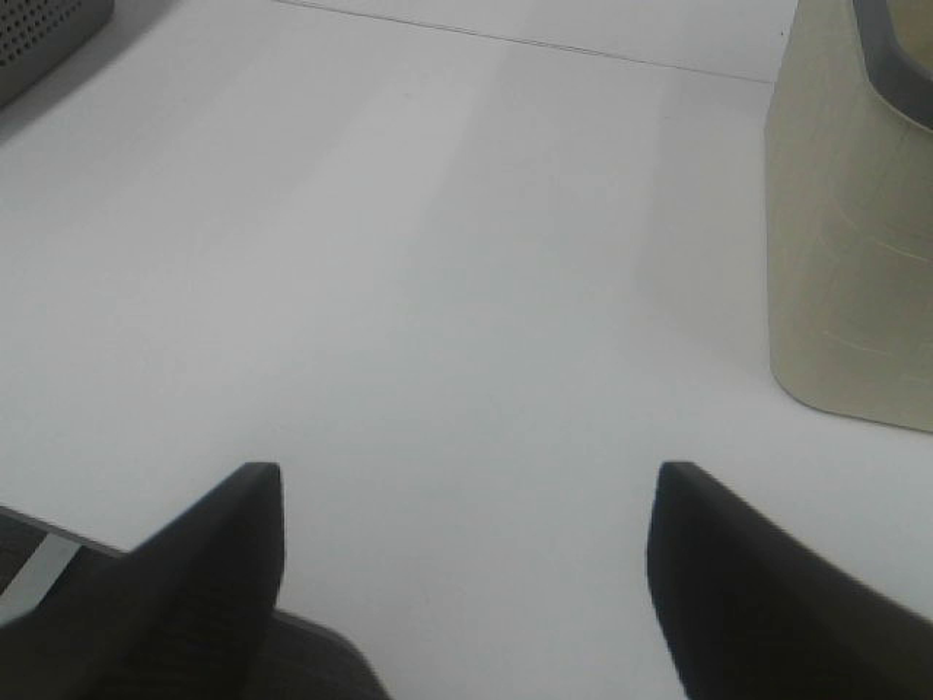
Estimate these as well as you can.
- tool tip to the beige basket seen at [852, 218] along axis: 23.0cm.
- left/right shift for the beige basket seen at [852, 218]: 18.2cm right.
